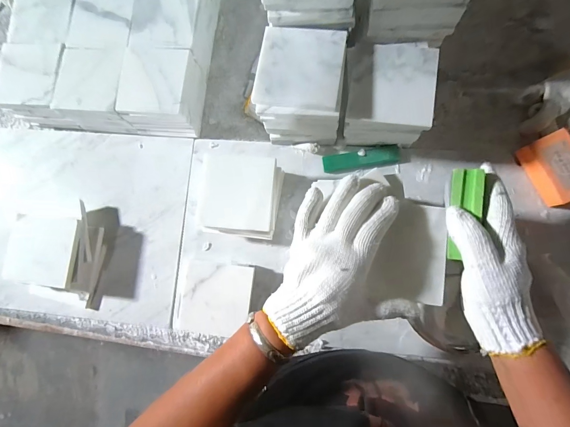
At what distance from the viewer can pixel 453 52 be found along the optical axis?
48.0 cm

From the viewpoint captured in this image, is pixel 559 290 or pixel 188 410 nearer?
pixel 188 410

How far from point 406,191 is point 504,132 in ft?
0.577

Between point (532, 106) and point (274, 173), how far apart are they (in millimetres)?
400

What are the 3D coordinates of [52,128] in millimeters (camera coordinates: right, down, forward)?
(-411, -149, 524)

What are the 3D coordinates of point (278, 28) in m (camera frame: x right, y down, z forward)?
(-0.008, -0.228, 0.366)

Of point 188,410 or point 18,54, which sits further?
point 18,54

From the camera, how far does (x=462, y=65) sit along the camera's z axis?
0.479 metres

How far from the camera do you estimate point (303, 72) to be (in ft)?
1.142

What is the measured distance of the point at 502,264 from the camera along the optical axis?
0.878 ft

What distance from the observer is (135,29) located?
1.465 feet

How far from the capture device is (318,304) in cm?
27.8

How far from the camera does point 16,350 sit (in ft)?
4.313

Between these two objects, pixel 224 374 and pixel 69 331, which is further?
pixel 69 331

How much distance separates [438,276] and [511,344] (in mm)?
78

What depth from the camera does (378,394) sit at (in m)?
0.298

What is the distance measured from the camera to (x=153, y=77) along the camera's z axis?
1.422 feet

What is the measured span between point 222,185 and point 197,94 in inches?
7.28

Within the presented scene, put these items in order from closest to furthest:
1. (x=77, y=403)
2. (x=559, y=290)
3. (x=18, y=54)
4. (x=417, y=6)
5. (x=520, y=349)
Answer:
(x=520, y=349) → (x=417, y=6) → (x=559, y=290) → (x=18, y=54) → (x=77, y=403)

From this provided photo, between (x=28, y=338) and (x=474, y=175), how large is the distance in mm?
1759

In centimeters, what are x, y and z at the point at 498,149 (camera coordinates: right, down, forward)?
(32.4, -9.8, 45.2)

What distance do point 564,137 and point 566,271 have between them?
185mm

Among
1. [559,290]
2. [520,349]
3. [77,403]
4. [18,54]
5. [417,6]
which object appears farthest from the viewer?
[77,403]
